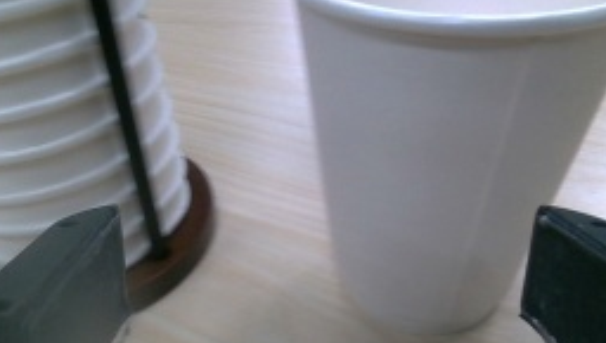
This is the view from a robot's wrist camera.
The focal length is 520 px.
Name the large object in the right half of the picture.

A white paper cup

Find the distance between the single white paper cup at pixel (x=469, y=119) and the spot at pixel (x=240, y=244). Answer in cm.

11.9 centimeters

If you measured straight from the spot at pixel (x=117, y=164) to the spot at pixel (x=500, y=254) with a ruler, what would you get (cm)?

11.8 centimeters

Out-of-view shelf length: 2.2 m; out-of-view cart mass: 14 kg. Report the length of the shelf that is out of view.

2.2 m

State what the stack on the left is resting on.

A round dark brown base

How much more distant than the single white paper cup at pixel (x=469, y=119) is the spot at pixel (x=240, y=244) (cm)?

9.3 centimeters

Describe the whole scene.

A white paper cup stands upright on a light wood-grain surface. To its left, a stack of white cups sits in a holder with a thin black rod and a round dark brown base. Two dark gripper fingers reach in from the lower left and right edges.

